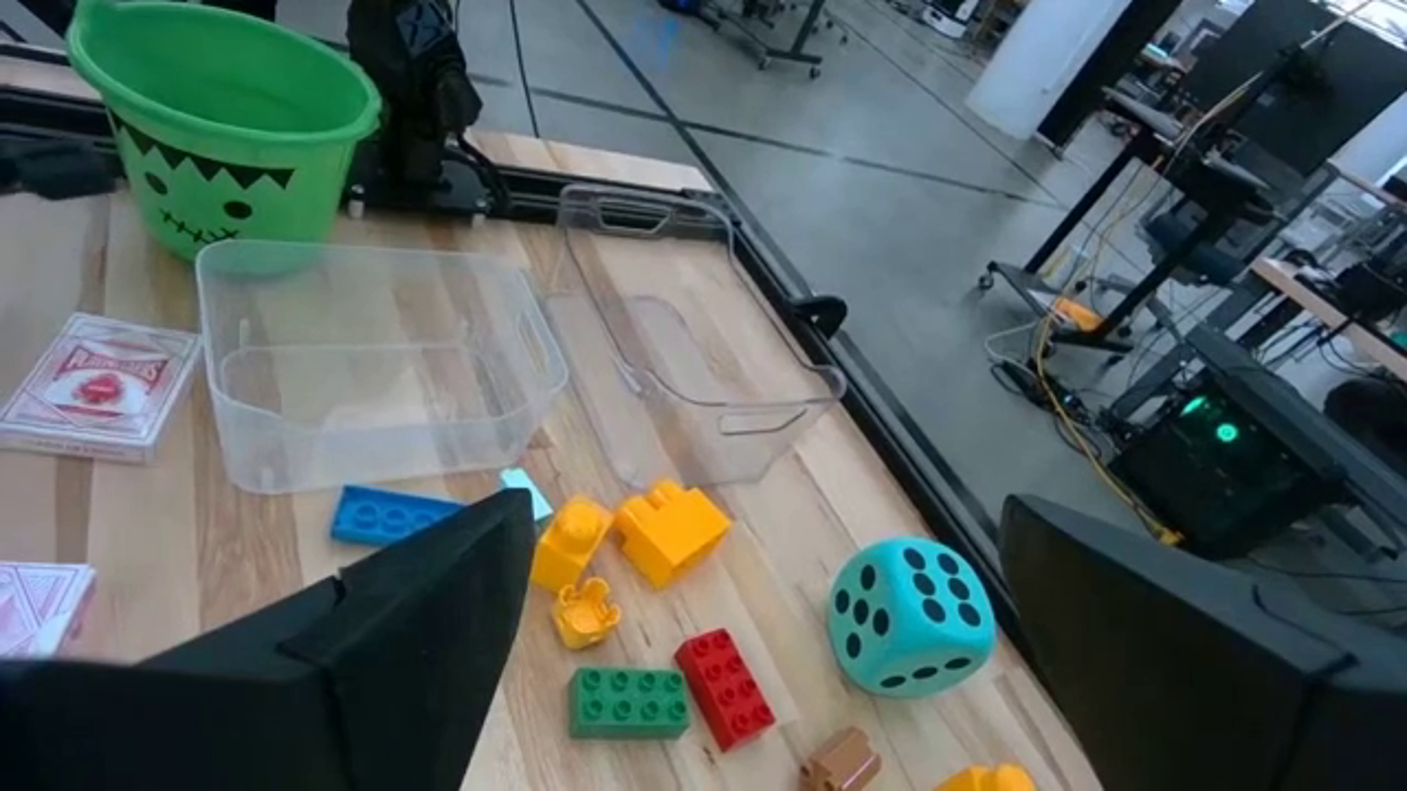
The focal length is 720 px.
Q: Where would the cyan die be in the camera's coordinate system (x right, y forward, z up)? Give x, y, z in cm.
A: (13.1, 44.7, -14.0)
